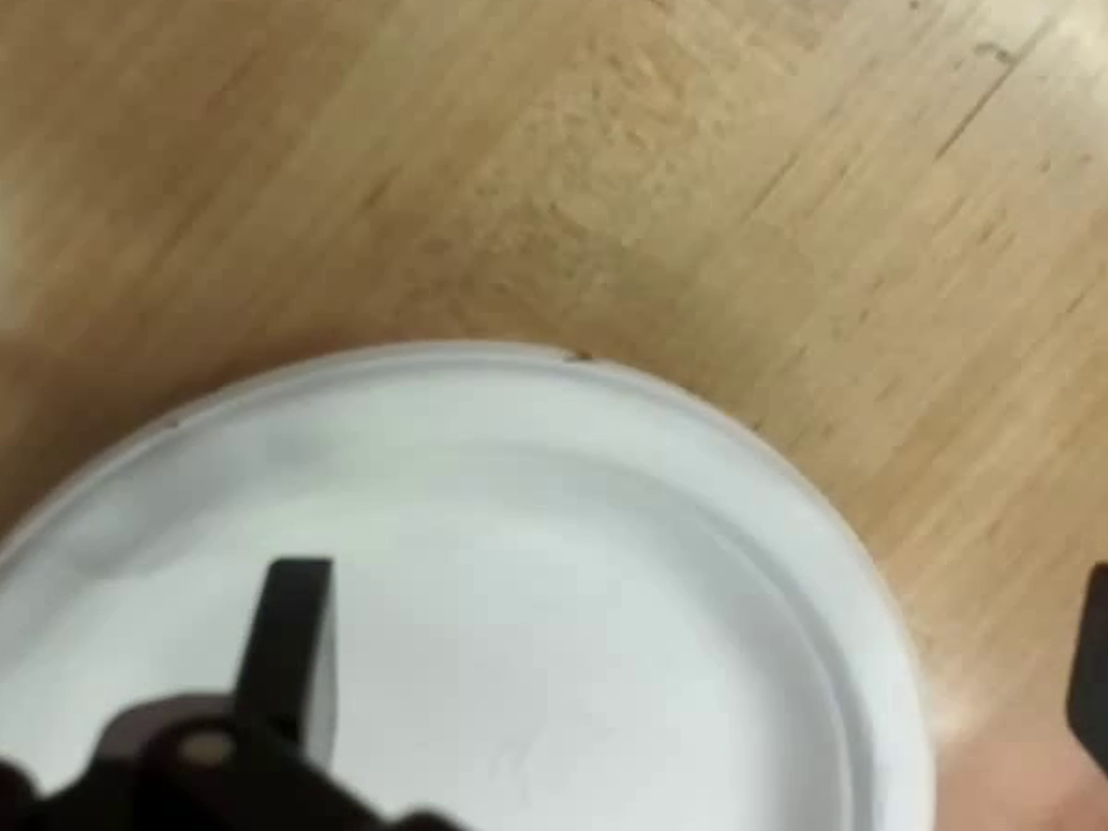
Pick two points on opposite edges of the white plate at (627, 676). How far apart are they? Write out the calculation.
Actual size ≈ 12.5 cm
Edges: (28, 518), (922, 717)
Apparent size = √((922 − 28)² + (717 − 518)²) = 916 px
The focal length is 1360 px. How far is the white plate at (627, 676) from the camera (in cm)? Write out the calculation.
Depth = focal length × actual size / apparent size = 1360 × 12.5 / 916 = 18.6 cm
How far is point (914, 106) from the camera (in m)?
0.19
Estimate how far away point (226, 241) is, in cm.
17.4
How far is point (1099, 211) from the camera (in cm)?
20.3
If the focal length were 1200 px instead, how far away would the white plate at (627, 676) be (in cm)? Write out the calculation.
Depth = focal length × actual size / apparent size = 1200 × 12.5 / 916 = 16.4 cm
